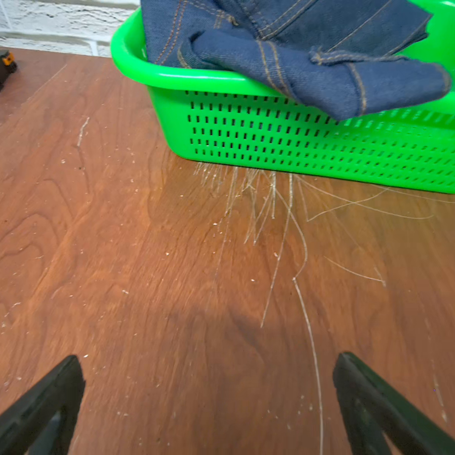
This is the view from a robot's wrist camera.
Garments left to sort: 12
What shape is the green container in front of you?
Roughly rectangular, with rounded corners

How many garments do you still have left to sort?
12 garments

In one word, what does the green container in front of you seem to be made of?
Plastic

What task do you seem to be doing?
Handling laundry, perhaps clothes in a basket

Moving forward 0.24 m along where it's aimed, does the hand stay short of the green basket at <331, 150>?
no

